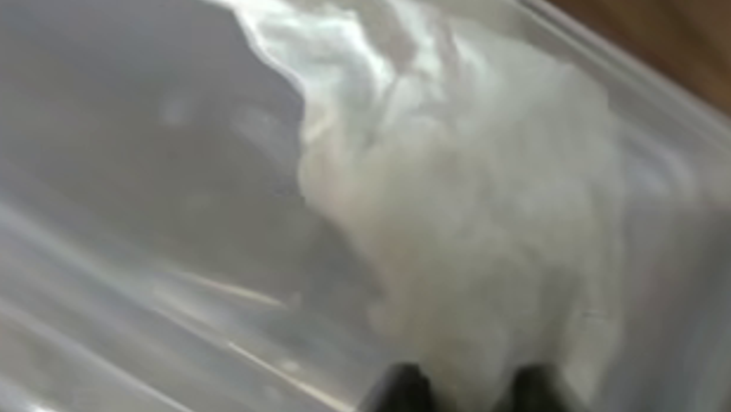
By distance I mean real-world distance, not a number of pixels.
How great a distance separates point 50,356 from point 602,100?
0.210 m

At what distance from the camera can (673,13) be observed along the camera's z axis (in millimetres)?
277

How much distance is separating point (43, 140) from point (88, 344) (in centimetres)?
7.0

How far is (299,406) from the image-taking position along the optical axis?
273 mm

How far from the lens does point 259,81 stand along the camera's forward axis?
272 millimetres

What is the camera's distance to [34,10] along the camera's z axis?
0.271 metres

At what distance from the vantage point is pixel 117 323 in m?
0.273

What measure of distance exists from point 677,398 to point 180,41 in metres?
0.218

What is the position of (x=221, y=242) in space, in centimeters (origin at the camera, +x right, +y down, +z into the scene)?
(-4.8, 1.2, 27.2)

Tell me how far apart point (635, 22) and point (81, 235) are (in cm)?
21.1

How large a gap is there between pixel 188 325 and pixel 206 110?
7.3 cm

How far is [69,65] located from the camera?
0.271m

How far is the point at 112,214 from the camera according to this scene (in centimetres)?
27.2

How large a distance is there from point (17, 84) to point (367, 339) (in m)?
0.146

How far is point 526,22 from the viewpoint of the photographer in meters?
0.275

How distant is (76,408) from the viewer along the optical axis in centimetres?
27.3

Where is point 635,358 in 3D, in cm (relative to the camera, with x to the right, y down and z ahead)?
(9.8, 5.5, 27.4)

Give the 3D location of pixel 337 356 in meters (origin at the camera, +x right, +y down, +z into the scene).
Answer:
(-0.009, 0.051, 0.273)
